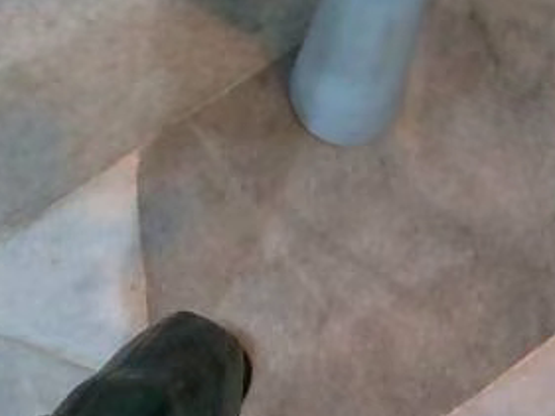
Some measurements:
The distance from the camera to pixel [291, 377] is 63.7cm.
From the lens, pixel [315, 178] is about 65.6cm away.
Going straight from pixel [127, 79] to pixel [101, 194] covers 9.0cm.
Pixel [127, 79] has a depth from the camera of 65.7cm.
